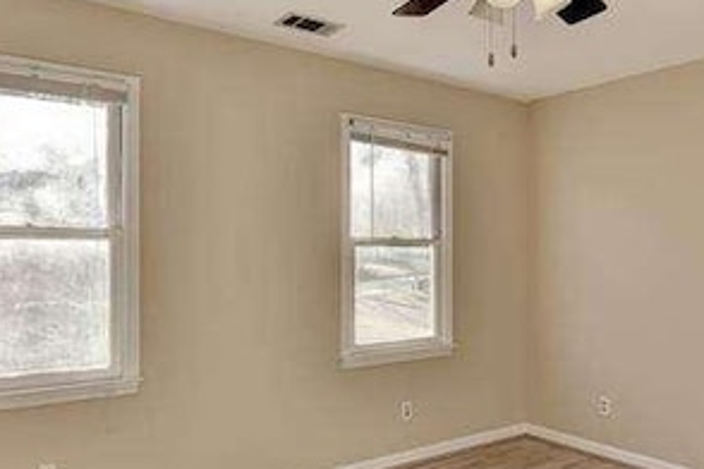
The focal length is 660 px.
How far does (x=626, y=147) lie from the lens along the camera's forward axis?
14.3 feet

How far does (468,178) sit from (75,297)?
8.77 ft

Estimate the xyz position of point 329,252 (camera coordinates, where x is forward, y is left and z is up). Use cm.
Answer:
(417, 11, -12)

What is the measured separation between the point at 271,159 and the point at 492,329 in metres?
2.11

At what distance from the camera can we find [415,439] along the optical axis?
14.7 ft

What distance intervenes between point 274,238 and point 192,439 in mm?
1192

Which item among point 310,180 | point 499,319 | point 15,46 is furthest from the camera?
point 499,319

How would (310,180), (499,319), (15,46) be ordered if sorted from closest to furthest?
(15,46) < (310,180) < (499,319)

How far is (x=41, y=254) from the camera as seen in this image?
3.41 metres

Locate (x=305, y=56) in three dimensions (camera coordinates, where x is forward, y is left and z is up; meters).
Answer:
(4.14, 0.25, 1.07)

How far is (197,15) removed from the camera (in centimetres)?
367

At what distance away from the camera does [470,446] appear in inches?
186

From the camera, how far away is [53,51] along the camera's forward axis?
3.46 meters

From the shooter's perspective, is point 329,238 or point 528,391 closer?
point 329,238

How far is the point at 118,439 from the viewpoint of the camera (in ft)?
11.6

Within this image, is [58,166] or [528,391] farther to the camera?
[528,391]

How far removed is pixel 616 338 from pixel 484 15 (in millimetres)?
2662

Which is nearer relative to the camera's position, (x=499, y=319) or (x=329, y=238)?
(x=329, y=238)

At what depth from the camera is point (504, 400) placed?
4953 millimetres

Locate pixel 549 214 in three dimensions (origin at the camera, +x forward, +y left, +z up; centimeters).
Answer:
(496, -154, 15)

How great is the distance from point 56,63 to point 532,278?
11.4 ft

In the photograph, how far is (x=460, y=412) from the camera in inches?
186

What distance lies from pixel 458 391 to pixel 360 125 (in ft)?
6.57
